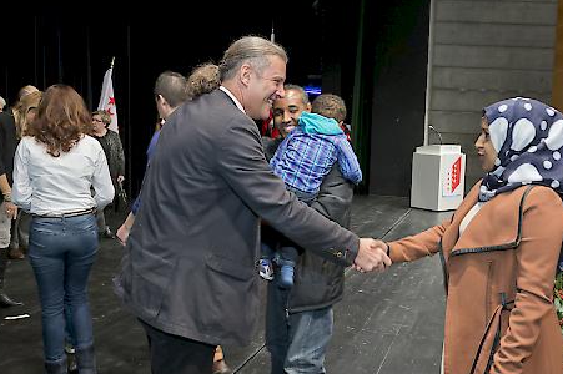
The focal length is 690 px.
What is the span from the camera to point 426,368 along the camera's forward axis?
335 cm

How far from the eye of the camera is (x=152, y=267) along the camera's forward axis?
1657mm

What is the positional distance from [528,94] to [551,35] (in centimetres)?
108

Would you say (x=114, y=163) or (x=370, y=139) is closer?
(x=114, y=163)

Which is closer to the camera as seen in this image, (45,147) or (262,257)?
(262,257)

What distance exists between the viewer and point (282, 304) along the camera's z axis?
222cm

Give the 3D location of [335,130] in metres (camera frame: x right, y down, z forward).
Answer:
(0.16, -0.17, 2.08)

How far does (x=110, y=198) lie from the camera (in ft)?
9.54

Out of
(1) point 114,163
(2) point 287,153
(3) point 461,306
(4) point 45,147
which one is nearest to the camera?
(3) point 461,306

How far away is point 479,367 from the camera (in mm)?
1566

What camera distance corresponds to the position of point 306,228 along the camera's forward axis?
69.0 inches

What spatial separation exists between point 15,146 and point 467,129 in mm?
9319

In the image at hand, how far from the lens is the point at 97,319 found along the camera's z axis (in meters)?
4.05

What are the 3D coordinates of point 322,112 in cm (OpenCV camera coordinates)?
(14, -25, 227)

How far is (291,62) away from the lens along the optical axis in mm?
13451

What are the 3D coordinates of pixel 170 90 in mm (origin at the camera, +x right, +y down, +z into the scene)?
(-408, -356, 2552)

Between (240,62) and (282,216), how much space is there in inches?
15.6

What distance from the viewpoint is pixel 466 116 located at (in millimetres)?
11970

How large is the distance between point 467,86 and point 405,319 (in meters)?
8.57

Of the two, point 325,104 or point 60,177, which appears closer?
point 325,104

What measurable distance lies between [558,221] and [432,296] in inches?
131

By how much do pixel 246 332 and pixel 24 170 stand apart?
4.78ft

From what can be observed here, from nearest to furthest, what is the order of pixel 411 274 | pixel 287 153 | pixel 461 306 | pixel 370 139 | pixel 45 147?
pixel 461 306 → pixel 287 153 → pixel 45 147 → pixel 411 274 → pixel 370 139
